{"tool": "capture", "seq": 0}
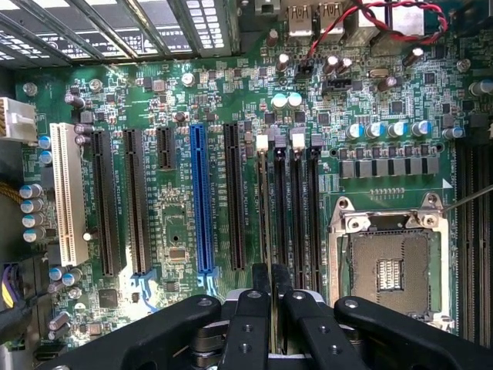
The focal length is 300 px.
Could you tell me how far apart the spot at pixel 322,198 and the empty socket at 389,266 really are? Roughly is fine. 0.06 metres
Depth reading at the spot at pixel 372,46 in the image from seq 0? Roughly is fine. 0.18 metres
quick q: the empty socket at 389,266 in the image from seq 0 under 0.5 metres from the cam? yes
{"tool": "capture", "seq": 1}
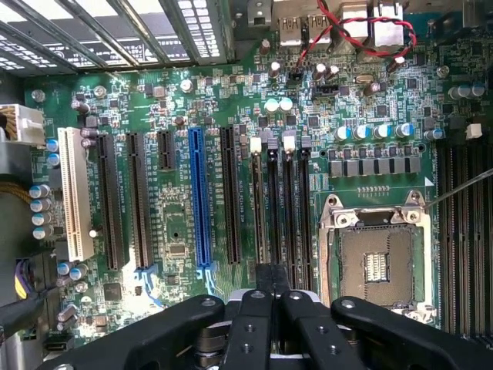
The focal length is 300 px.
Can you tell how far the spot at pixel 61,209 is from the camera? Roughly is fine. 0.21 metres
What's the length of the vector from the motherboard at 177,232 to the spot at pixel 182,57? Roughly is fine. 0.12 metres
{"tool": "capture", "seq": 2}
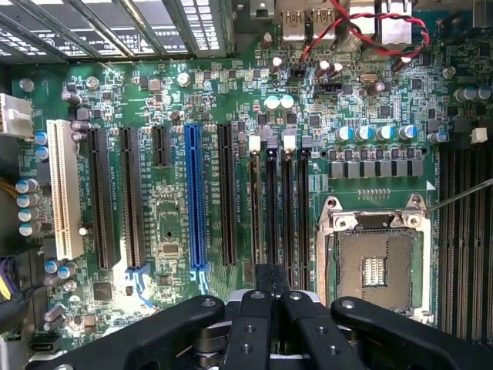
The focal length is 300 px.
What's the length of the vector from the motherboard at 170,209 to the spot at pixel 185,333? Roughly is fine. 0.12 metres
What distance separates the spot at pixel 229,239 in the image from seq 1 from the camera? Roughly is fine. 0.20 metres
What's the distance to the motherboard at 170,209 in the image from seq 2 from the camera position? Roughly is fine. 0.20 metres
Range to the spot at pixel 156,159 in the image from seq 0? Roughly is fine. 0.19 metres
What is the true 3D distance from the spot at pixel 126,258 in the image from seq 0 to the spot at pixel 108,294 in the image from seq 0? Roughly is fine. 0.03 metres
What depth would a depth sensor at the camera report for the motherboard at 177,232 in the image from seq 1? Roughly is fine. 0.21 metres
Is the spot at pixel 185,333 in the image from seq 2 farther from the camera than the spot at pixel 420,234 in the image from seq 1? no
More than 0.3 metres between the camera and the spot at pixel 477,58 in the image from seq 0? no
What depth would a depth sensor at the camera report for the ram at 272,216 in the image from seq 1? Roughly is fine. 0.20 metres
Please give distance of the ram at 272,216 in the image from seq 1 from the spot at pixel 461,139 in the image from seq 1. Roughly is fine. 0.13 metres
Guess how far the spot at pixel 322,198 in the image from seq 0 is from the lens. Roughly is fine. 0.19 metres
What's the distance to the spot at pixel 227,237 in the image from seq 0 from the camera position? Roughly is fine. 0.20 metres
